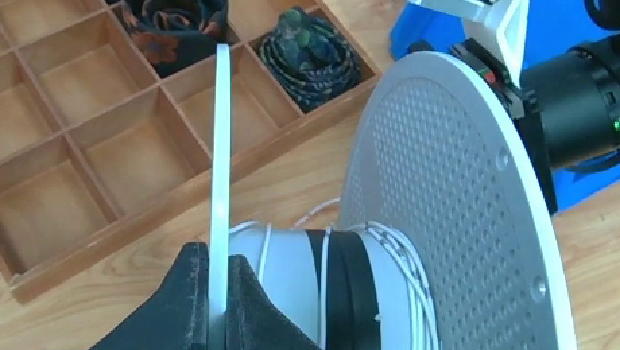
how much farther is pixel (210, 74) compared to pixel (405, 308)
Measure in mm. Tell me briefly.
by 333 mm
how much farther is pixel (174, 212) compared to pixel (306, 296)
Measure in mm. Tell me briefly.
by 285 mm
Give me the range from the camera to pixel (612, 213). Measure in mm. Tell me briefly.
Estimated at 583 mm.
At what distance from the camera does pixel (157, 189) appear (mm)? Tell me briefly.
The camera is 463 mm from pixel (157, 189).
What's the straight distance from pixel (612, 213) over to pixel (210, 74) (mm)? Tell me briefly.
Looks like 392 mm.
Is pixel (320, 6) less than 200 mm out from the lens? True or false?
false
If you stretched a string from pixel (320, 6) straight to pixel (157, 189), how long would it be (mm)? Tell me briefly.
~219 mm
